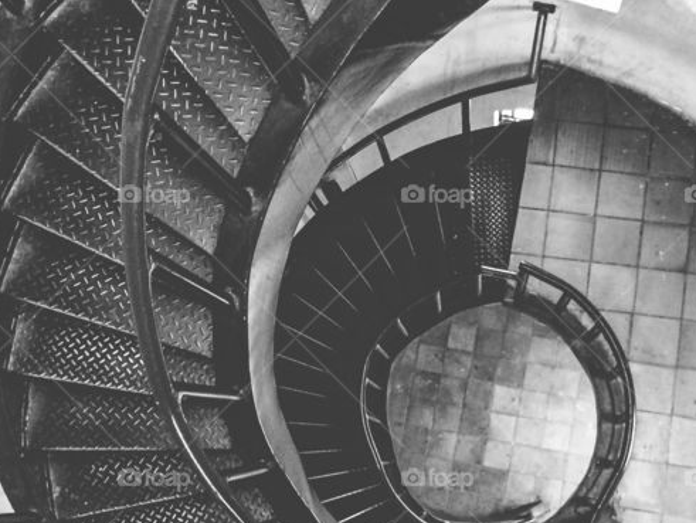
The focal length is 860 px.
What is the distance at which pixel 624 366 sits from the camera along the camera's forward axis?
536 centimetres

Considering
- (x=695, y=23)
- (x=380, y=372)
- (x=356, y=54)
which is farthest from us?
(x=380, y=372)

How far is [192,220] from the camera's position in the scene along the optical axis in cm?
361

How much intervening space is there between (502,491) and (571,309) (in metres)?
1.36

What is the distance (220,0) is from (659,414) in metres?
4.12

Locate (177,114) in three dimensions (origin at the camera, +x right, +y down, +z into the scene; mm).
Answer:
(-640, -558, 3337)

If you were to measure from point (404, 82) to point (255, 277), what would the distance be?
8.25 ft

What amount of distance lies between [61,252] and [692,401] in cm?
419

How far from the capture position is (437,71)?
5.84 meters

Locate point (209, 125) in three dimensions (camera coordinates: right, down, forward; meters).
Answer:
(-0.53, -0.53, 3.40)

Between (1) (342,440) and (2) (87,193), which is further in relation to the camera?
(1) (342,440)

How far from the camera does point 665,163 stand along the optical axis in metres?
5.98

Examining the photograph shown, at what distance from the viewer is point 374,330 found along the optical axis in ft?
18.7

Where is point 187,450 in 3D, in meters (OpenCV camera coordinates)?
(-0.55, 0.66, 3.02)

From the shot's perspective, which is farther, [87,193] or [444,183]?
[444,183]

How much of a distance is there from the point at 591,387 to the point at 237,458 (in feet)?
8.75

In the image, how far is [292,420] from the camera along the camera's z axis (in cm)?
600

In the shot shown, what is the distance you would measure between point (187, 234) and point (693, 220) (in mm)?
3842

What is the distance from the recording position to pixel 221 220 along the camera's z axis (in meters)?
3.64

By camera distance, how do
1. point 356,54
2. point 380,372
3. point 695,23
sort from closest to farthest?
point 356,54, point 695,23, point 380,372

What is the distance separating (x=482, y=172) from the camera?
5.75 meters

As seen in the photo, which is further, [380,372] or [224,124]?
[380,372]

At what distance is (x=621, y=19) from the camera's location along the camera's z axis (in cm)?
548
